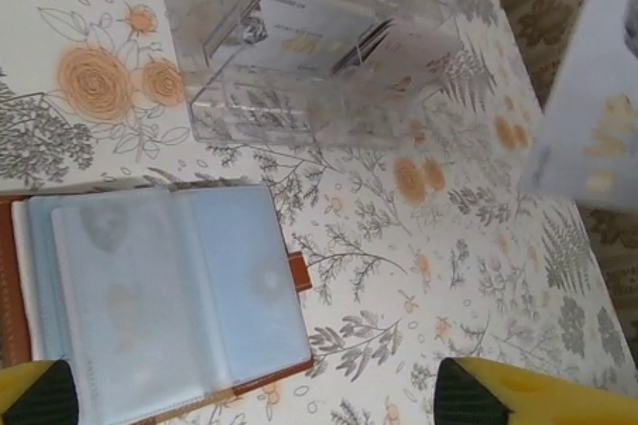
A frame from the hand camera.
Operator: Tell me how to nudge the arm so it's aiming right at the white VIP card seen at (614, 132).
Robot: Right: 12.7 centimetres; up: 0.5 centimetres
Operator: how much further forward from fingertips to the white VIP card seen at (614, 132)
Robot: 10.9 centimetres
